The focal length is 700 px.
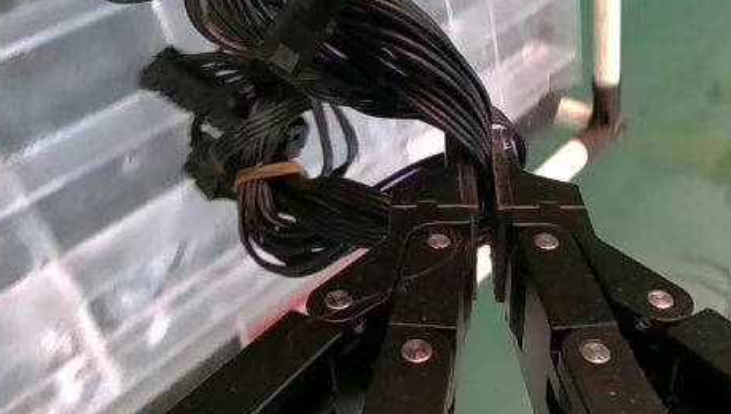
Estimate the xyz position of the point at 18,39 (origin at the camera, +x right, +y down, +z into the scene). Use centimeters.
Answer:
(-18.0, -8.8, 37.4)

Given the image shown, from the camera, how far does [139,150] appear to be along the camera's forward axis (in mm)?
446

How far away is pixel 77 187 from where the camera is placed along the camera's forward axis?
427 mm

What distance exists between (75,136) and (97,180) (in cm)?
3.2

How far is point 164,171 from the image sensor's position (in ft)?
1.526

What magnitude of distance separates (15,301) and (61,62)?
5.65 inches

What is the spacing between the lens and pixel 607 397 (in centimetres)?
8.2

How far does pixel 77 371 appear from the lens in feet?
1.568

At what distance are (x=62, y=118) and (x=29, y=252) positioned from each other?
3.19 inches

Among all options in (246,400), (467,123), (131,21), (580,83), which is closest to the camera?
(246,400)

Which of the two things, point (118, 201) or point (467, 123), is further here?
point (118, 201)

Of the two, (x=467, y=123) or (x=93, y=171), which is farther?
(x=93, y=171)

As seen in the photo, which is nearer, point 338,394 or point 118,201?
point 338,394

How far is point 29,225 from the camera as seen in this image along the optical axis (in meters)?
0.417

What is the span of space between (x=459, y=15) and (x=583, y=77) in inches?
10.16

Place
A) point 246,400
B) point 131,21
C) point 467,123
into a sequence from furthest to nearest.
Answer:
1. point 131,21
2. point 467,123
3. point 246,400

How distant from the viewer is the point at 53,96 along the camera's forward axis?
39.8 cm

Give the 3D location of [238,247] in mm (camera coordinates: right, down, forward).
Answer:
(-93, 29, 532)

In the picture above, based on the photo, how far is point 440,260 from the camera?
11.4 cm

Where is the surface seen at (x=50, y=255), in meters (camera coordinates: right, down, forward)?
(-0.185, 0.027, 0.434)

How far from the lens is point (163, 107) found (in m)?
0.445

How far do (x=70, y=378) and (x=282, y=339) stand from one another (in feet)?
1.393

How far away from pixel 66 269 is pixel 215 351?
14.8 centimetres
